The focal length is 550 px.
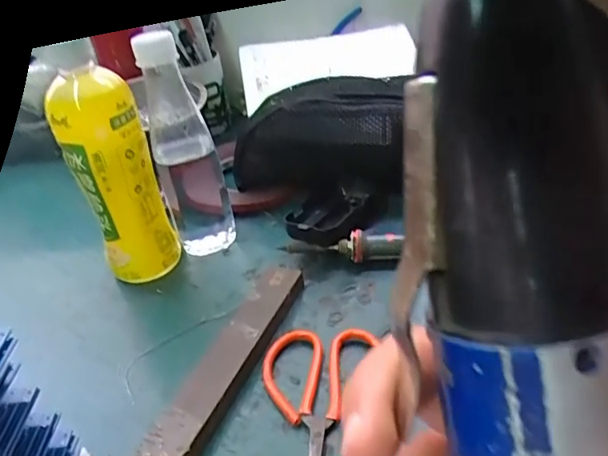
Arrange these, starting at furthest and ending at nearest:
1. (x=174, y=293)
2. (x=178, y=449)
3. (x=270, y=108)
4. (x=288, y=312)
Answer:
(x=270, y=108) → (x=174, y=293) → (x=288, y=312) → (x=178, y=449)

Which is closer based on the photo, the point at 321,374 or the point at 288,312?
the point at 321,374

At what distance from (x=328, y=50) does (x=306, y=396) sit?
387 millimetres

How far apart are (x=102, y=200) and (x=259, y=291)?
143mm

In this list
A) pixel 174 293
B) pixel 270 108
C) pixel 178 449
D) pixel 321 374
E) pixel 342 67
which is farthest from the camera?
pixel 342 67

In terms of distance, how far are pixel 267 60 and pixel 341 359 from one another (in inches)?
16.01

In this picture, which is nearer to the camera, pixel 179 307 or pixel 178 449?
pixel 178 449

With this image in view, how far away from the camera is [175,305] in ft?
1.47

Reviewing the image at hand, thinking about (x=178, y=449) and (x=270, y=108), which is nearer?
(x=178, y=449)

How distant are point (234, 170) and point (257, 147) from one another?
0.04 metres

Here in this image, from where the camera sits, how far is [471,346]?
102 mm

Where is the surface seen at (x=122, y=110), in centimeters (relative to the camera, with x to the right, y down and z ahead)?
(-13.4, -8.7, 40.4)

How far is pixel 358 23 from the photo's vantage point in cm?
66.4

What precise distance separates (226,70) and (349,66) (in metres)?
0.18

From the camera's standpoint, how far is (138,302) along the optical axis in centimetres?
45.8

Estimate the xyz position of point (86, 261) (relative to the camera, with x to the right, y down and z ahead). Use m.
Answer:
(-0.200, 0.031, 0.506)

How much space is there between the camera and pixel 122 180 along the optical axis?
1.391ft

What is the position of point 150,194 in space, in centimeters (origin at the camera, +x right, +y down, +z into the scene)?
(-12.5, -2.7, 44.7)

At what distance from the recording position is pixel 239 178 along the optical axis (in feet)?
1.83

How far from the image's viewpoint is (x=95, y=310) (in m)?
0.45

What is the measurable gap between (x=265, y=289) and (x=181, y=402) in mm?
109

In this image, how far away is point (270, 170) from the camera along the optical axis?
54.3 centimetres

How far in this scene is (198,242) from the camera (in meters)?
0.50
